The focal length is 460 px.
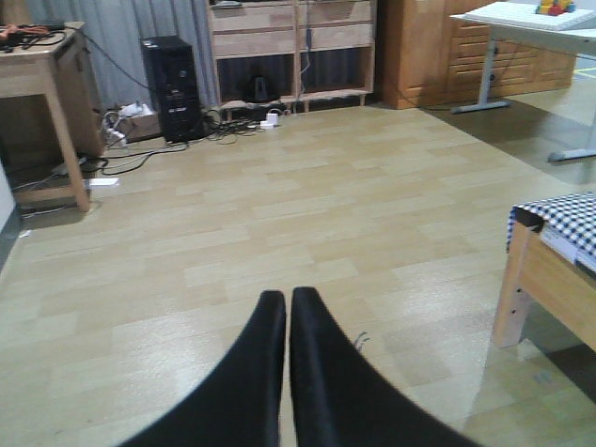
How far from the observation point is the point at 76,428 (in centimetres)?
116.3

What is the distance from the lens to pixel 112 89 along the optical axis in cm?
334.9

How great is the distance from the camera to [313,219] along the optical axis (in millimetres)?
2030

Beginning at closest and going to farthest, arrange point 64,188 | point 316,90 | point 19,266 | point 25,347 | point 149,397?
point 149,397 → point 25,347 → point 19,266 → point 64,188 → point 316,90

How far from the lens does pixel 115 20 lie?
10.325 ft

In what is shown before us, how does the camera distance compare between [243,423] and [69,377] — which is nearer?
[243,423]

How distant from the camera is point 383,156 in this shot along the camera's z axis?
8.695 ft

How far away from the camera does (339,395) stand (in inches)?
2.88

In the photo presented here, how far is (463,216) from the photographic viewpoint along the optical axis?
2.021m

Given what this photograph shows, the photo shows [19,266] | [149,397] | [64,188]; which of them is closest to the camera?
[149,397]

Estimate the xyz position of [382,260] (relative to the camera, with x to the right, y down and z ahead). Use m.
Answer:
(0.313, 0.138, 1.744)

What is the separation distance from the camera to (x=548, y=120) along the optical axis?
122.77 inches

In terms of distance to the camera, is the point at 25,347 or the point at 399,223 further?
the point at 399,223

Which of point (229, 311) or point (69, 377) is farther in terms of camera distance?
point (229, 311)

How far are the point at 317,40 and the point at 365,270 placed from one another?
209.0 cm

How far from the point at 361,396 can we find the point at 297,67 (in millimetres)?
3398

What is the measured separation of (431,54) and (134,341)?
2863 millimetres

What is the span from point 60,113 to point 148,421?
137.7 cm

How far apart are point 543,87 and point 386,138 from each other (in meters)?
1.716

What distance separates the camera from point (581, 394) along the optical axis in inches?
47.67

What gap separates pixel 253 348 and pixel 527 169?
265.0 centimetres

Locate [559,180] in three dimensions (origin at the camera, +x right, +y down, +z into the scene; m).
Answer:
(1.274, -0.210, 2.307)

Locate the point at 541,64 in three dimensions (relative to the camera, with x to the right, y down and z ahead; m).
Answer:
(1.893, -1.241, 3.637)
